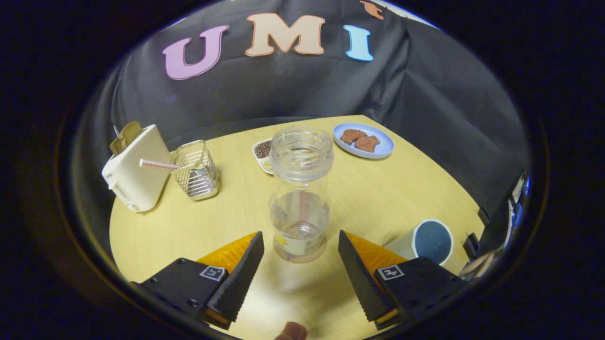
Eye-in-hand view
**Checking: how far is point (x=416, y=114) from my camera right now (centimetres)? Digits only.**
71.2

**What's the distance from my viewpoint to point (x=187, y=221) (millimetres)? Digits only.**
209

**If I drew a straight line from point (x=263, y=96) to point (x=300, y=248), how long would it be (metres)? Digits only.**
0.619

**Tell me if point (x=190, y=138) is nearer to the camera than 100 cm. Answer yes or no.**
yes

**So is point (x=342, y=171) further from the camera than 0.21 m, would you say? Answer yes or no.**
yes

